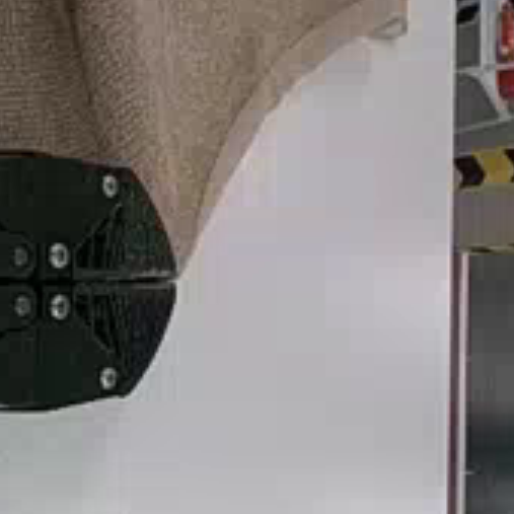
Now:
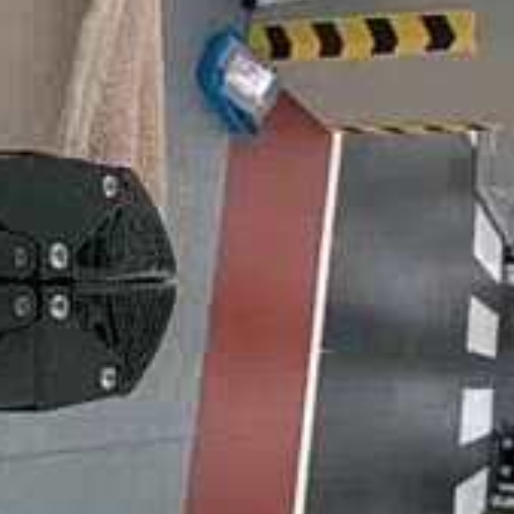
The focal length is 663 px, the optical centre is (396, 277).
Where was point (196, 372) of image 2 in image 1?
hidden
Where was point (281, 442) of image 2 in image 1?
out of view
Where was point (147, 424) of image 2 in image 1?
out of view
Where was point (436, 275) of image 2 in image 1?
out of view
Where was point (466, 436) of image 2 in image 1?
out of view
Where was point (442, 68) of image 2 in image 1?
out of view
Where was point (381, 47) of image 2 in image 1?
out of view
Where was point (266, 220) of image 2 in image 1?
hidden
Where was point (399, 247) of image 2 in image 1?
out of view
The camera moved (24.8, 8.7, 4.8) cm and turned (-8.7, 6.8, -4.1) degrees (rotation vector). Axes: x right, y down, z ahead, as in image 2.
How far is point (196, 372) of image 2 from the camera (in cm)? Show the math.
In image 1: hidden, so can't triangulate
Depth by eye ≈ 211.8 cm
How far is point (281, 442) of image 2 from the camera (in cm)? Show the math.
In image 1: out of view, so can't triangulate
Depth by eye ≈ 276.8 cm
